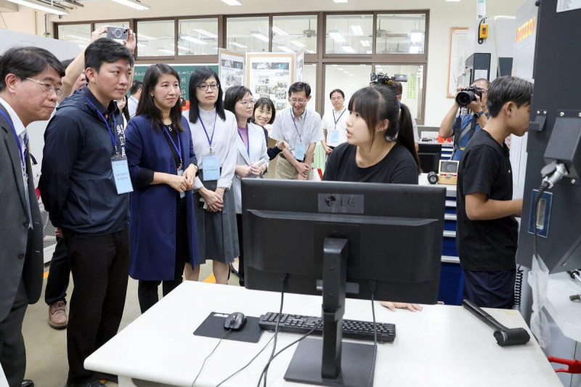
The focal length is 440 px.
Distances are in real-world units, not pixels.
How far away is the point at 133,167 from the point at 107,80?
1.53 ft

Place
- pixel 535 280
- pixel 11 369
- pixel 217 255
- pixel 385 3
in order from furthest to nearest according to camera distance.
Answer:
pixel 385 3
pixel 217 255
pixel 11 369
pixel 535 280

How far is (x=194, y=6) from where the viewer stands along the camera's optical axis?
27.3 feet

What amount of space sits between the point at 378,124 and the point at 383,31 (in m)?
6.77

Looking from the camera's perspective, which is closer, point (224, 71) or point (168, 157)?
point (168, 157)

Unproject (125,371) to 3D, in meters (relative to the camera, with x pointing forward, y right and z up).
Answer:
(1.11, -0.42, -0.45)

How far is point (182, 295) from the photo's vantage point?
5.05ft

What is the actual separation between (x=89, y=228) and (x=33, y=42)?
8.64ft

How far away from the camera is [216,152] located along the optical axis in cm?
265

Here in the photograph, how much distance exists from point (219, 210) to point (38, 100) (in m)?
1.25

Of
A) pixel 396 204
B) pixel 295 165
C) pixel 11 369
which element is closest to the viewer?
pixel 396 204

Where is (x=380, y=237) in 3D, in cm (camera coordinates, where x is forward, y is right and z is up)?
(104, 21, -10)

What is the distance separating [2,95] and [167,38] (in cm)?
778

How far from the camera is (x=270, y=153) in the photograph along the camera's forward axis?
370 centimetres

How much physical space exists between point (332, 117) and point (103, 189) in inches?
181

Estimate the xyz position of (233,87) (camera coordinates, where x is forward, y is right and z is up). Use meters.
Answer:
(3.15, -0.41, 0.76)

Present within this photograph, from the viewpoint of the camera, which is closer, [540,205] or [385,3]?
[540,205]

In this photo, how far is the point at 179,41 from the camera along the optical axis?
858cm

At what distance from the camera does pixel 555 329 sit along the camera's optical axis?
1.67m

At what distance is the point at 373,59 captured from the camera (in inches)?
306

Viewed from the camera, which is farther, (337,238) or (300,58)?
(300,58)

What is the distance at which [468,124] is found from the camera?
3266 millimetres

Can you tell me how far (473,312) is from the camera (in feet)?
4.58
